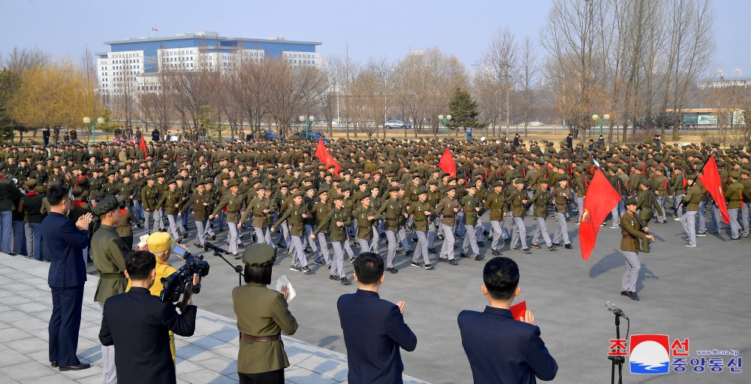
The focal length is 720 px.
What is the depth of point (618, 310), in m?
6.211
